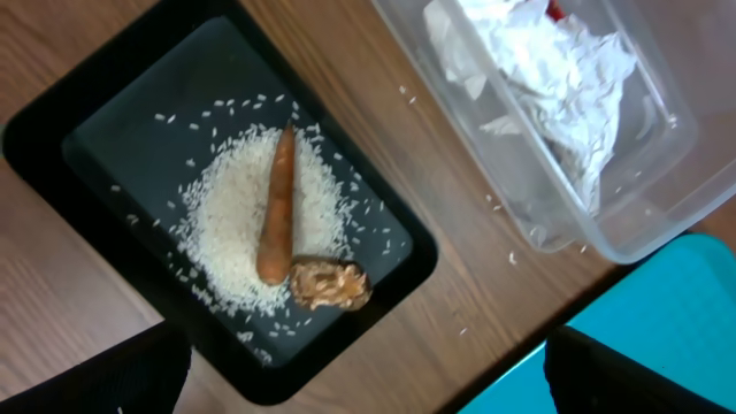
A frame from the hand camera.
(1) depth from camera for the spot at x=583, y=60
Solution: 277 millimetres.
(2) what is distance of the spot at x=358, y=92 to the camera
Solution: 308 millimetres.
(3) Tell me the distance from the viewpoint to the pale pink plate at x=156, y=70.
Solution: This photo doesn't show any pale pink plate.
